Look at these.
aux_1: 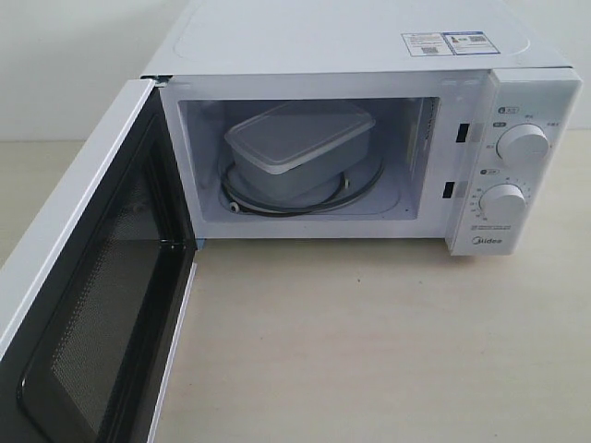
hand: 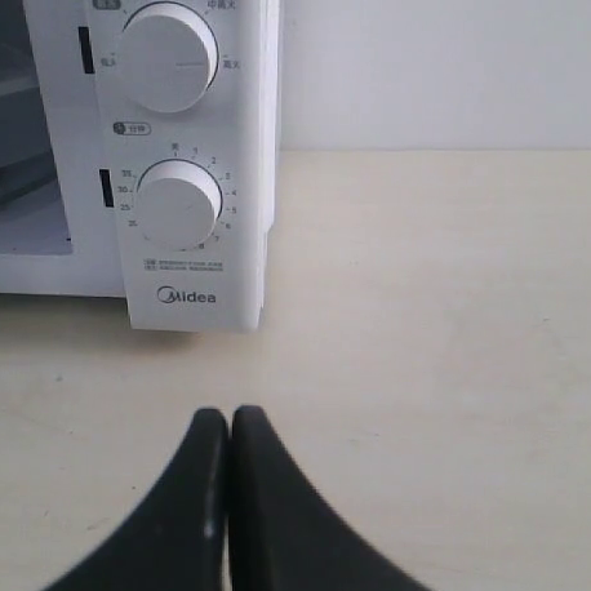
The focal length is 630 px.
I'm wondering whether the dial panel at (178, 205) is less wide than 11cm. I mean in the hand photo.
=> Yes
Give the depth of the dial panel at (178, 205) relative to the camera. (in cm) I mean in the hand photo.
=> 32.5cm
